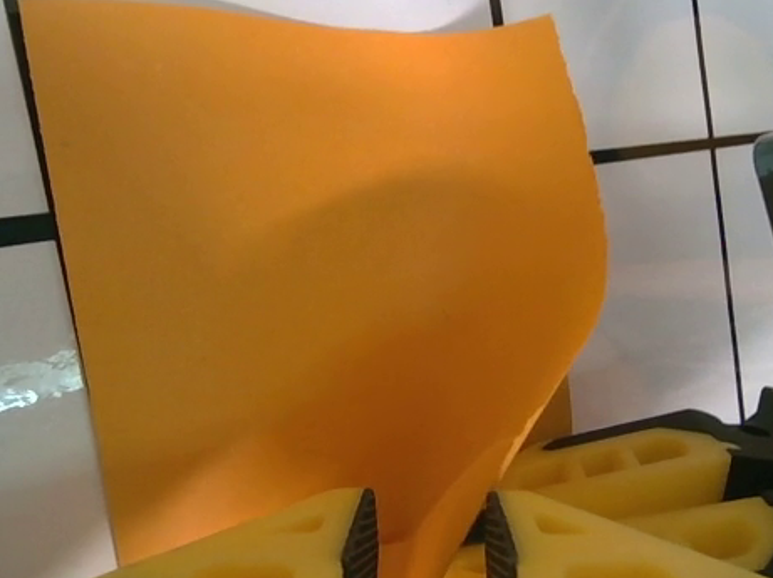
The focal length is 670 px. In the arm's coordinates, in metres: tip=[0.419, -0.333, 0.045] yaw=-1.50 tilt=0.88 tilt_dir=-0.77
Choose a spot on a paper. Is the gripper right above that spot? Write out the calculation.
Paper: pixel (311, 240)
Going straight down, the gripper lands at: (304, 479)
Error right in the image ~ 0.000 m
Error up in the image ~ 0.043 m
Image right, in the arm's axes = (cos(yaw), sin(yaw)) = (cos(-1.50), sin(-1.50)) = (0.071, -0.997)
Image up, in the arm's axes = (-sin(yaw), cos(yaw)) = (0.997, 0.071)
Move = error right * image right + error up * image up = 0.000 * (0.071, -0.997) + 0.043 * (0.997, 0.071) = (0.043, 0.003) m
Goal = tip + move = (0.419, -0.333) + (0.043, 0.003) = (0.462, -0.330) m
Length of the move = sqrt(0.043**2 + 0.003**2) = 0.043 m
Lined up (within 0.02 m)? 0.043 >= 0.02, so no
